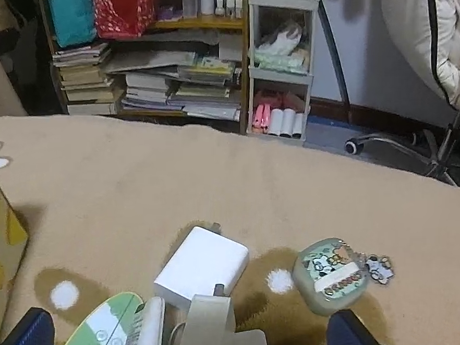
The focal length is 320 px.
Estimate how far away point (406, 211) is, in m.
0.29
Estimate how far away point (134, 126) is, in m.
0.43
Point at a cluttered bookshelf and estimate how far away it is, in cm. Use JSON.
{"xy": [150, 28], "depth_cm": 84.6}
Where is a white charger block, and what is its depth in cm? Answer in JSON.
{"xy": [202, 269], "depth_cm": 23.7}
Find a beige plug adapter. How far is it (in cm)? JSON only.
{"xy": [207, 342], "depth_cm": 17.1}
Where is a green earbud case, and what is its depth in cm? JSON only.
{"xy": [333, 279], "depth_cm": 21.9}
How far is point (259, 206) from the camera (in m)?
0.31
